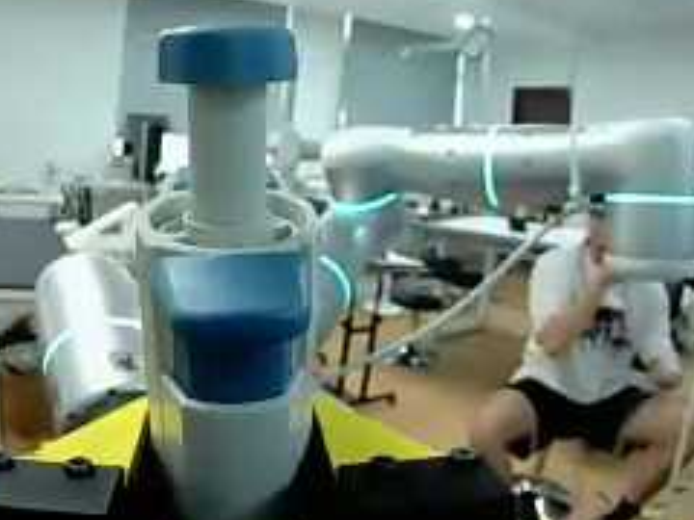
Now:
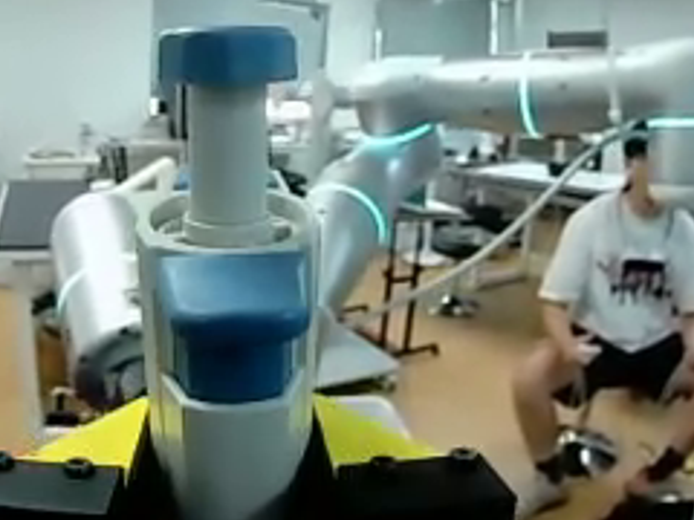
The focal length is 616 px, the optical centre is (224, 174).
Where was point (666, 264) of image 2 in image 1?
[626, 312]
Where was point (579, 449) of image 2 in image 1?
[534, 498]
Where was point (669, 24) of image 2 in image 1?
[634, 82]
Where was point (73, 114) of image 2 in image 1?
[39, 152]
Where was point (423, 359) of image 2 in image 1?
[380, 408]
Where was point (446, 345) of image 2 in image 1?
[403, 394]
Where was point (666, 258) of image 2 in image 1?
[626, 306]
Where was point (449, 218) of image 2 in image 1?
[409, 270]
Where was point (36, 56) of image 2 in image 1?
[5, 90]
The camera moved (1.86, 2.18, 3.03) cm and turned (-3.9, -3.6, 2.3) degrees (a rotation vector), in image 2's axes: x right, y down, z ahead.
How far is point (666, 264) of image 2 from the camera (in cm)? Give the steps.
Match in image 1: (626, 312)
Lens distortion: too large to triangulate
Depth ≈ 143.5 cm
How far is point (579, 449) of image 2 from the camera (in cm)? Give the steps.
Match in image 1: (534, 498)
Lens distortion: too large to triangulate
Depth ≈ 178.0 cm
